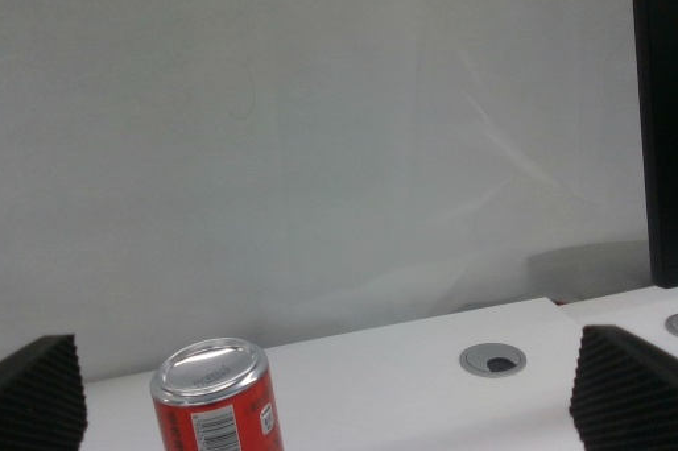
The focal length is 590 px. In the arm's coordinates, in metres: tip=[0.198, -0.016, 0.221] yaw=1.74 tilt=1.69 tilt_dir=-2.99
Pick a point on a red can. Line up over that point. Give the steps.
Red can: pixel (218, 398)
Where the gripper would land: below the picture
Offset right in the picture ≈ -0.056 m
Offset up in the picture ≈ 0.130 m
Picture right, in the arm's axes = (cos(yaw), sin(yaw)) = (cos(1.74), sin(1.74)) = (-0.168, 0.986)
Picture up, in the arm's axes = (-sin(yaw), cos(yaw)) = (-0.986, -0.168)
Move = offset right × picture right + offset up × picture up = -0.056 × (-0.168, 0.986) + 0.130 × (-0.986, -0.168) = (-0.119, -0.077) m
Goal = tip + move = (0.198, -0.016) + (-0.119, -0.077) = (0.079, -0.093) m
Distance to move = √((-0.119)² + (-0.077)²) = 0.142 m
Lined up to begin with (within 0.02 m)? 0.142 ≥ 0.02, so no
